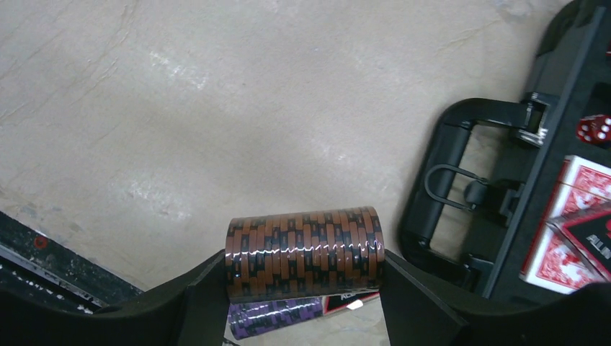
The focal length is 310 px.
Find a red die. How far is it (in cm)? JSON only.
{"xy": [594, 130], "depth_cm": 21.6}
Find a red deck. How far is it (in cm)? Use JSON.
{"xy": [560, 254], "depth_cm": 20.9}
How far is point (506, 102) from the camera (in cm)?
22.2
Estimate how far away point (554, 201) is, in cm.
20.8
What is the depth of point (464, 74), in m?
0.253
